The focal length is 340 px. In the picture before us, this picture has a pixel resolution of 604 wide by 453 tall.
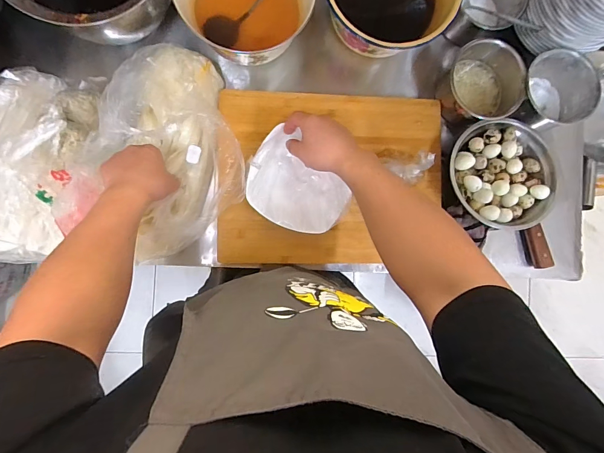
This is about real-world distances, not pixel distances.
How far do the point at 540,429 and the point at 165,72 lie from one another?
58.8 centimetres

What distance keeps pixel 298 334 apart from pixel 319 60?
566 mm

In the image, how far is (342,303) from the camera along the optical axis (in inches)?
13.41

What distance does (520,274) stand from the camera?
2.112ft

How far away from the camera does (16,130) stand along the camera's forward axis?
1.638 feet

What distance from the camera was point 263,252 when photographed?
58.1cm

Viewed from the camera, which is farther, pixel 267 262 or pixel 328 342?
pixel 267 262

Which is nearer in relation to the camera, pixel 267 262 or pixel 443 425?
pixel 443 425

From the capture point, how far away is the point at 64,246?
0.361 m

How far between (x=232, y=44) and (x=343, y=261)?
1.376 ft

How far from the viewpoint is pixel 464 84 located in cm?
60.8

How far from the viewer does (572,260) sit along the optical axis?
0.644m

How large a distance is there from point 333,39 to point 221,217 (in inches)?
15.20

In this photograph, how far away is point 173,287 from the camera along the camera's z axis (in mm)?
1339

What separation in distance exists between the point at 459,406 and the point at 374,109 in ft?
1.622

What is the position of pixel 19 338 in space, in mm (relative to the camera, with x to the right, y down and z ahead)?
(-238, 95, 284)

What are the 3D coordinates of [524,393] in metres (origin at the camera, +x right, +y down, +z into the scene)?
(0.153, 0.114, 0.231)

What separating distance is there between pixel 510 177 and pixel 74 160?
0.700 metres

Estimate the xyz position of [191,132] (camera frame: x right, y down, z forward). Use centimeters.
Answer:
(-17.8, -15.1, 54.3)

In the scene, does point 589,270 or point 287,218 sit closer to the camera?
point 287,218

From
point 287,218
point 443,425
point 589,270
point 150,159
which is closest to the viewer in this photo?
point 443,425

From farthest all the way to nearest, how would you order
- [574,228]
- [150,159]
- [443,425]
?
1. [574,228]
2. [150,159]
3. [443,425]

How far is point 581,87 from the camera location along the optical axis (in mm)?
585
